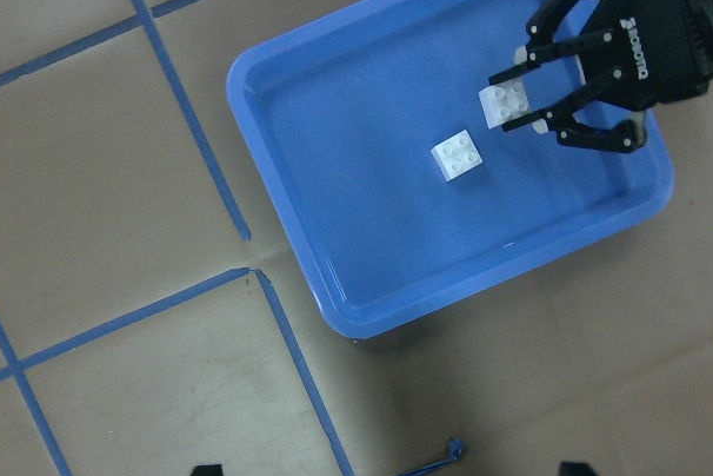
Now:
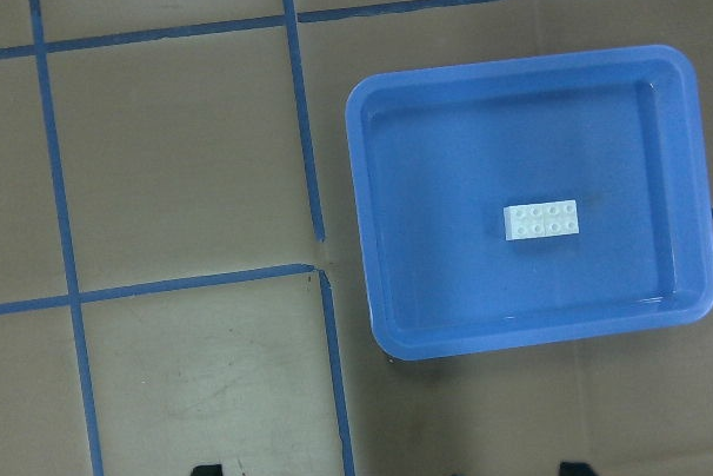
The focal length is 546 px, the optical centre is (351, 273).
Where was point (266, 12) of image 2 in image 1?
[118, 17]
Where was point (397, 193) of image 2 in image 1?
[311, 167]
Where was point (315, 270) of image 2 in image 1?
[251, 271]
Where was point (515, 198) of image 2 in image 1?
[439, 136]
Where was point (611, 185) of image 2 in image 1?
[533, 93]
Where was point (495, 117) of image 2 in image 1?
[391, 56]
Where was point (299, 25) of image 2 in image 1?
[156, 20]
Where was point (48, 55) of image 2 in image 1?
out of view
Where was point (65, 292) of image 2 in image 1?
[4, 364]
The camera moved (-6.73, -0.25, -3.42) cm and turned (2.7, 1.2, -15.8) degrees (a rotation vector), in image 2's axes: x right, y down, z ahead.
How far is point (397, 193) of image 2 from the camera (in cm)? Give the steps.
Same point in image 1: (311, 167)
Lens distortion: small
Corrected for the turn = (311, 167) rotated by (-2.7, -1.2, 15.8) degrees = (327, 185)
Shift in x = 327 − 397 = -70 px
Pixels from centre = 327 − 351 = -24 px
Depth = (focal length × move right − pixels from centre × move ahead) / shift = (546 × (-6.73) − (-24) × (-3.42)) / (-70) = (-3674.58 − 82.08) / (-70) = -3756.66 / (-70) = 53.7 cm
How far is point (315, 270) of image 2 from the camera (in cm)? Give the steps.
Same point in image 1: (251, 271)
Lens distortion: small
Corrected for the turn = (251, 271) rotated by (-2.7, -1.2, 15.8) degrees = (240, 268)
Shift in x = 240 − 315 = -75 px
Pixels from centre = 240 − 351 = -111 px
Depth = (focal length × move right − pixels from centre × move ahead) / shift = (546 × (-6.73) − (-111) × (-3.42)) / (-75) = (-3674.58 − 379.62) / (-75) = -4054.2 / (-75) = 54.1 cm
